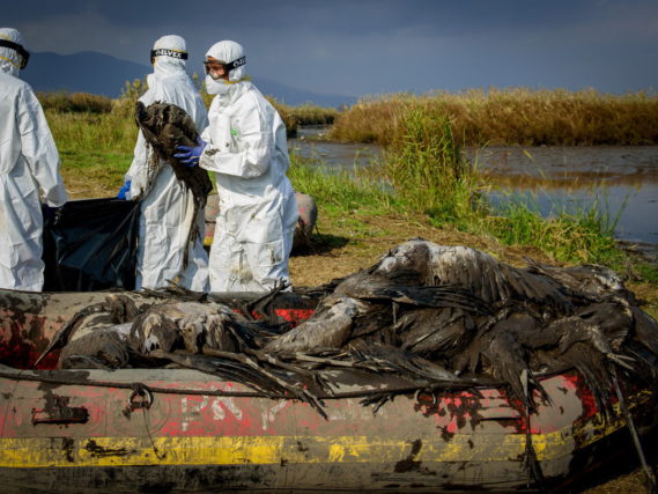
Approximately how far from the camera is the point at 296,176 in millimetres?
11803

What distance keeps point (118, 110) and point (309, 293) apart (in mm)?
14598

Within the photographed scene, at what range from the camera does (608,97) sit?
20164mm

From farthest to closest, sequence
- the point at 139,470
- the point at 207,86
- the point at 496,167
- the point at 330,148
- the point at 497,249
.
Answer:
the point at 330,148
the point at 496,167
the point at 497,249
the point at 207,86
the point at 139,470

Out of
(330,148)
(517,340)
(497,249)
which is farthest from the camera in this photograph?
(330,148)

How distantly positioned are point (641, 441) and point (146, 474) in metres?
2.36

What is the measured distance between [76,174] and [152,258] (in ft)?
23.6

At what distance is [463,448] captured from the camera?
9.98 feet

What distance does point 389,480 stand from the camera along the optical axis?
9.98 feet

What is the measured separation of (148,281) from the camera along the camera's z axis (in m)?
5.63

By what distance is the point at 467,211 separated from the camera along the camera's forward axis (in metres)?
9.89

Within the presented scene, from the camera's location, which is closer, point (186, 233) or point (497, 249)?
point (186, 233)

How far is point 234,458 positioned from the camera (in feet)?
9.59

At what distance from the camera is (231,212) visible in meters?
5.21

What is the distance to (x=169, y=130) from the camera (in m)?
5.18

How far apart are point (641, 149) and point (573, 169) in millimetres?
3972

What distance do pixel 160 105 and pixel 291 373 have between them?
9.41 feet

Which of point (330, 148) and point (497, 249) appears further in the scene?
point (330, 148)

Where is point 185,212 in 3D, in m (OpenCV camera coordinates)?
(-1.20, -0.29, 5.67)

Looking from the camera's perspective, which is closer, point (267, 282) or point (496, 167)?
point (267, 282)

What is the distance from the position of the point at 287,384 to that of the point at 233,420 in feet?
0.96

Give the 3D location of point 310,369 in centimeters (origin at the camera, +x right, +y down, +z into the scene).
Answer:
(-9, 58, 320)

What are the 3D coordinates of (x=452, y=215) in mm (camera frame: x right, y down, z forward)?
(1812, -458, 10010)
